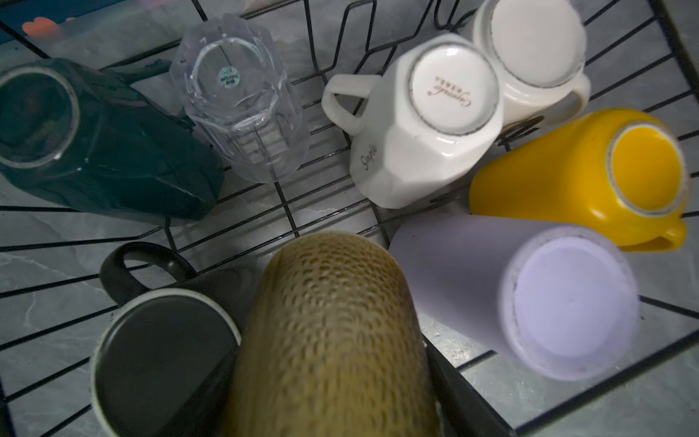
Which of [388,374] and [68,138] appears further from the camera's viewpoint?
[68,138]

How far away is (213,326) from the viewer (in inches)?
4.98

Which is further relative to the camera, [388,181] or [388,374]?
[388,181]

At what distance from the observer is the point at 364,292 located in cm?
7.8

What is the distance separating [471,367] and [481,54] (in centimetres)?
26.2

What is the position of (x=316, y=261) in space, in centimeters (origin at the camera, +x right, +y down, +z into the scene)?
(-0.7, 1.3, 8.6)

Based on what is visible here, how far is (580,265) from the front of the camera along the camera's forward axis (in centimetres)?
10.0

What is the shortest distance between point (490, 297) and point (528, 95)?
0.440ft

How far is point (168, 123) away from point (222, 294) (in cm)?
11.4

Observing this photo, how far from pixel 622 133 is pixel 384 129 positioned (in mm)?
132

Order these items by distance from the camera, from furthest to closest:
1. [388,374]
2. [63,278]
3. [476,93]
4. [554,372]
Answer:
[63,278] > [476,93] > [554,372] > [388,374]

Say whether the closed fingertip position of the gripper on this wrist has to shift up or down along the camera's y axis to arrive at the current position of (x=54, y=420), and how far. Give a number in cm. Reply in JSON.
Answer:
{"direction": "down", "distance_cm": 12.6}

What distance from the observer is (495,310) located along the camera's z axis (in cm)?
9.9

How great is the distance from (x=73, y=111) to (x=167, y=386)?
0.438 ft

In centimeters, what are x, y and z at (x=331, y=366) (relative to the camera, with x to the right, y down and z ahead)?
(-0.1, 3.4, 6.1)

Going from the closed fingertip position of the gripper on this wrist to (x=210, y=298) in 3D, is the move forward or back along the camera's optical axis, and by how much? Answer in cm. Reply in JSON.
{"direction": "forward", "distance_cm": 3.5}

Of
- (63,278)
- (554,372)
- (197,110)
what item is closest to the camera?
(554,372)

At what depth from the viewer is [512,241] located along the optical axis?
10.3 centimetres

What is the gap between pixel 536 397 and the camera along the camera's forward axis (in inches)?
9.84

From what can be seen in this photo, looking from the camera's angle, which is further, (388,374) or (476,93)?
(476,93)

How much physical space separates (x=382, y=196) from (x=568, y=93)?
0.512ft

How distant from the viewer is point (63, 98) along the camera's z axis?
114 mm

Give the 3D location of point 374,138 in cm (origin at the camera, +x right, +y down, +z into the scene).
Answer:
(2.2, -4.6, 14.3)

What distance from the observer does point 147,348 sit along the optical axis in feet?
0.412

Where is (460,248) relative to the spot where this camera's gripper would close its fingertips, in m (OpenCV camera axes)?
(0.066, -0.038, 0.032)

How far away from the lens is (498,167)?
193 millimetres

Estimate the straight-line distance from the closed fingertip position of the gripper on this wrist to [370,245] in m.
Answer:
0.044
